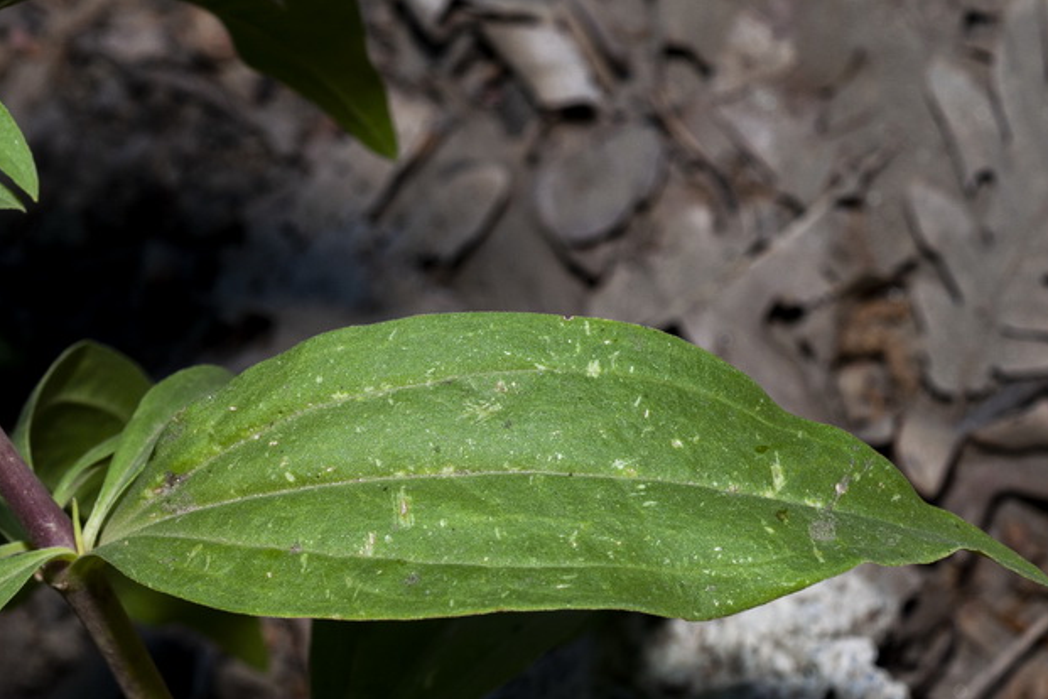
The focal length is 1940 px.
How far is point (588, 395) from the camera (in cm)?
18.3
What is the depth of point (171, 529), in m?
0.189
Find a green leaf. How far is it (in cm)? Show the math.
Position in the image: (512, 483)
Endpoints: (140, 476), (1045, 578)
Size in the image = √((1045 - 140)² + (578 - 476)²) = 911 px
Real size ≈ 8.5 cm
Depth = focal length × real size / size in the image = 1940 × 8.5 / 911 = 18.1 cm
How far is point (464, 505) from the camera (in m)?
0.180
